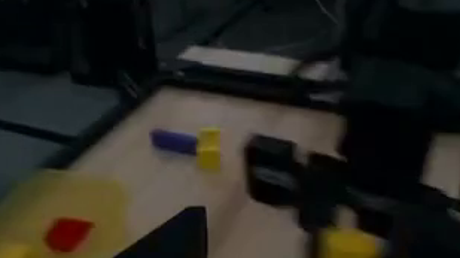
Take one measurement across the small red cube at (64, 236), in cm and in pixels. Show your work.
Physical size: about 4.0 cm
Endpoints: (55, 251), (75, 220)
Size in the image = sqrt((75 - 55)^2 + (251 - 220)^2) = 37 px
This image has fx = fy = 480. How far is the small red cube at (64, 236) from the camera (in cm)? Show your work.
Distance from the camera = focal length * physical size / size in the image = 480 * 4.0 / 37 = 51.9 cm
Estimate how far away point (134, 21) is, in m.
2.490
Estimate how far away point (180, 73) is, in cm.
90.8
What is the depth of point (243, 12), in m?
3.655
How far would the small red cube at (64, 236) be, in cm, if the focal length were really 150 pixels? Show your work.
Distance from the camera = focal length * physical size / size in the image = 150 * 4.0 / 37 = 16.2 cm
